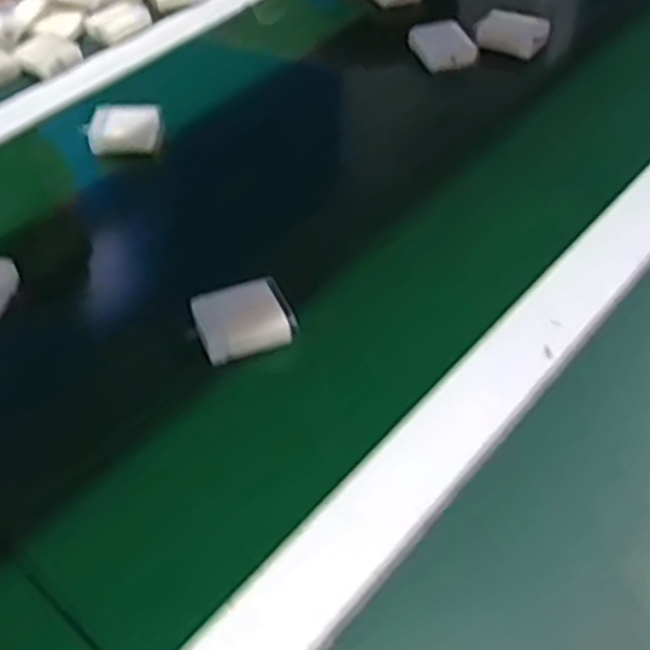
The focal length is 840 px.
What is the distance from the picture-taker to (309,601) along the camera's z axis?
370 mm

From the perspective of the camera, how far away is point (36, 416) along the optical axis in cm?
49.7

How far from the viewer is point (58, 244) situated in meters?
0.848

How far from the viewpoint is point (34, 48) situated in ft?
2.265

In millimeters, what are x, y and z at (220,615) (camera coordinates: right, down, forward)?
(-46, 124, 369)

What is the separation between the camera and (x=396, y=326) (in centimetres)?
83.0

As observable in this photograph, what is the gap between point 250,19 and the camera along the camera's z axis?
80.6 centimetres

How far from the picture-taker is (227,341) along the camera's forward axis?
0.470 m

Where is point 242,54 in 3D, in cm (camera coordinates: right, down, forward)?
(-8.3, -27.0, 82.0)

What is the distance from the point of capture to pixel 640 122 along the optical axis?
0.742m

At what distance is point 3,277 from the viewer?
504mm

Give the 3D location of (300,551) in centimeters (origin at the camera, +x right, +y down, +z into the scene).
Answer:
(-1.2, 10.2, 38.9)
